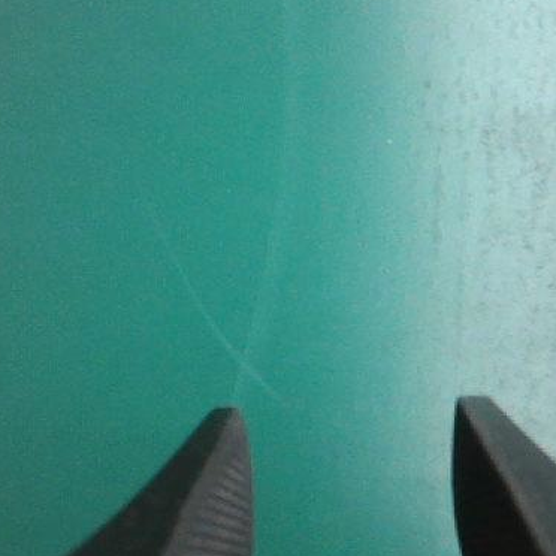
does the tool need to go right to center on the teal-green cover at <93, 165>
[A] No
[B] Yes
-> A
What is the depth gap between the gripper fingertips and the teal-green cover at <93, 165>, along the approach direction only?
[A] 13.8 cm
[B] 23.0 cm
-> B
